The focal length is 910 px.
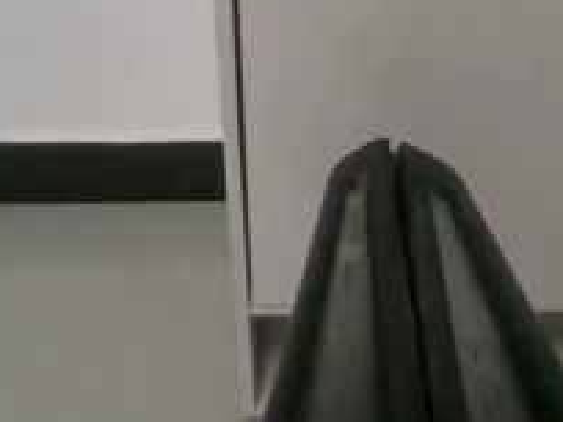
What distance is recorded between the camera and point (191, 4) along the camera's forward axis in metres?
0.709

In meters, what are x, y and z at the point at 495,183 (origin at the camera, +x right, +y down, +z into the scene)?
(0.121, -0.015, 0.509)

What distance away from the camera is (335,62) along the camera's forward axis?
1.458 feet

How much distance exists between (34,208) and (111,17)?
0.684ft

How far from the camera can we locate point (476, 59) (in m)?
0.449

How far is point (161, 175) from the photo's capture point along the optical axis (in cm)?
81.6

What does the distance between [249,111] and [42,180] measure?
411mm

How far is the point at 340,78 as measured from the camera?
1.480 ft

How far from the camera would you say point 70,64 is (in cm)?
75.0

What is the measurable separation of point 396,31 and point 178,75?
1.160ft

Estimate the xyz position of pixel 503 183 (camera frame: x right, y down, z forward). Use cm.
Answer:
(12.6, -1.5, 51.0)

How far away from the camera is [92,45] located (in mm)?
738

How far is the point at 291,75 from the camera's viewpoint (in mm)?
447

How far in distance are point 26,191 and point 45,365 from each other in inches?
7.19

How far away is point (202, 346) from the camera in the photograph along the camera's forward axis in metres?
0.726

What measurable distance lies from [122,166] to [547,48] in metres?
0.457

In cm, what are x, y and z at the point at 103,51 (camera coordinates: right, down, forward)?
(-14.3, -12.9, 74.0)

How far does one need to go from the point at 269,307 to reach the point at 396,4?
0.216 m
